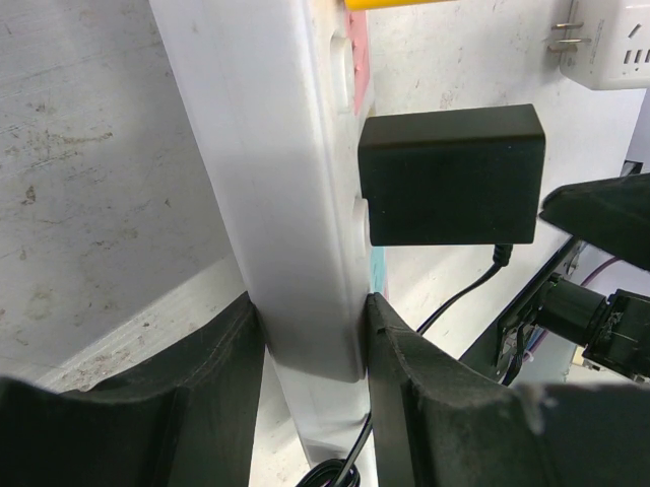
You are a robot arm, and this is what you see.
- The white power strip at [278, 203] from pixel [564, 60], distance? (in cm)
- about 31 cm
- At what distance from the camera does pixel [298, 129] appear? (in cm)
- about 9 cm
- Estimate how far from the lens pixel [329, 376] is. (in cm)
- about 14 cm
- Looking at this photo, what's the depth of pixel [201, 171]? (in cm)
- about 15 cm
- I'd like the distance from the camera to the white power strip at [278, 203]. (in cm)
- about 10 cm
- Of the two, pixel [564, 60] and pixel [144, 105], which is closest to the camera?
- pixel [144, 105]
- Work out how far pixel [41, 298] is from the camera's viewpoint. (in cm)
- about 13 cm
